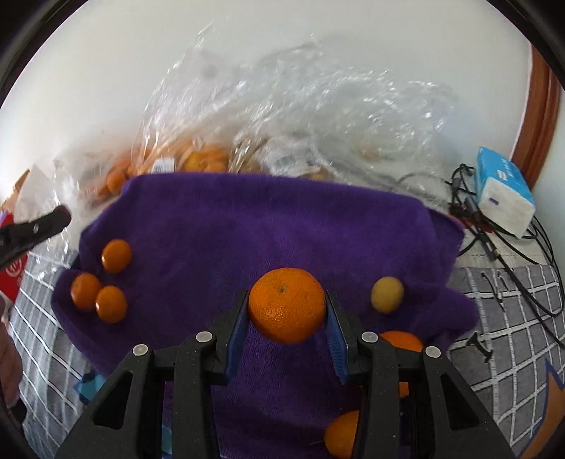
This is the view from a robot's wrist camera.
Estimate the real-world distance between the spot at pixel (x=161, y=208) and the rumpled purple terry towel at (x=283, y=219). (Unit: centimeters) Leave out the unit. 14.5
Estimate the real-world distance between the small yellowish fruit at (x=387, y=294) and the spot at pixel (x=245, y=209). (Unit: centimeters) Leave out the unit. 14.9
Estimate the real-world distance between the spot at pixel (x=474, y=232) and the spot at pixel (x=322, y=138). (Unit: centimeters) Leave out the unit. 20.6
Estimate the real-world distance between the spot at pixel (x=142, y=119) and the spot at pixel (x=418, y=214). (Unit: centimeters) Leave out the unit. 38.8
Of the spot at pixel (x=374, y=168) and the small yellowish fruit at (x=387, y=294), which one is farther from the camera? spot at pixel (x=374, y=168)
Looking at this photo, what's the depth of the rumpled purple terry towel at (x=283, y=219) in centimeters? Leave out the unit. 20.0
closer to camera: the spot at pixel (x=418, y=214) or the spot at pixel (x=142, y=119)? spot at pixel (x=418, y=214)
